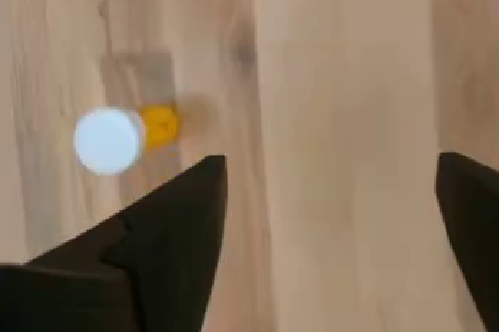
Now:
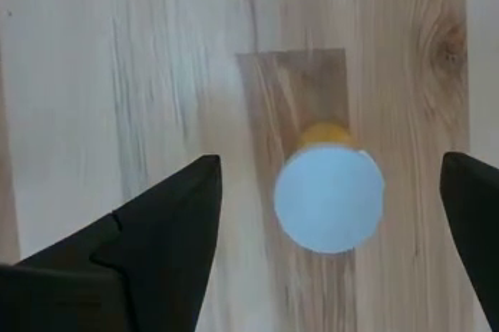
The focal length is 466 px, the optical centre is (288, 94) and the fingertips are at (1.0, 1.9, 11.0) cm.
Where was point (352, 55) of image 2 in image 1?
[176, 56]
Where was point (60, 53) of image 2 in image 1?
out of view
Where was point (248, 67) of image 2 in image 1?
[105, 67]
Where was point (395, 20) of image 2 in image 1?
[206, 33]
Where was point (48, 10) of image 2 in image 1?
out of view
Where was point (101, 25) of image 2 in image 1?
[2, 38]
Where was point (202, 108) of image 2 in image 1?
[74, 96]
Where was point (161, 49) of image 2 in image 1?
[44, 54]
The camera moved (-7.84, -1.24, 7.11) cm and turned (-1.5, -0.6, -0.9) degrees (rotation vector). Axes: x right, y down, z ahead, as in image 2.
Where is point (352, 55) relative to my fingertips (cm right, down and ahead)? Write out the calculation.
In image 1: (176, 56)
Lens distortion: small
Corrected for the turn = (176, 56) rotated by (1.5, 0.6, 0.9) degrees = (182, 42)
Shift in x = 182 − 352 = -170 px
Pixels from centre = 182 − 288 = -106 px
Depth = (focal length × move right − pixels from centre × move ahead) / shift = (466 × (-7.84) − (-106) × 7.11) / (-170) = (-3653.44 − (-753.66)) / (-170) = -2899.78 / (-170) = 17.1 cm
Right of the camera = (x − centre x) × depth / focal length = (352 − 288) × 17.1 / 466 = 2.3 cm
Down from the camera = (y − centre y) × depth / focal length = (55 − 94) × 17.1 / 466 = -1.4 cm
Offset = (right, down, depth) − fingertips = (2.3, -1.4, 17.1) − (1.0, 1.9, 11.0) = (1.3, -3.3, 6.1) cm
Between the fingers? no
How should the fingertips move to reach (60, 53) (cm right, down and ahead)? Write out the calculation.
In image 1: out of view, so can't triangulate
Depth ≈ 17.7 cm
Right of the camera = (x − centre x) × depth / focal length = (60 − 288) × 17.7 / 466 = -8.7 cm
Down from the camera = (y − centre y) × depth / focal length = (53 − 94) × 17.7 / 466 = -1.6 cm
Offset = (right, down, depth) − fingertips = (-8.7, -1.6, 17.7) − (1.0, 1.9, 11.0) = (-9.7, -3.5, 6.7) cm
Between the fingers? no
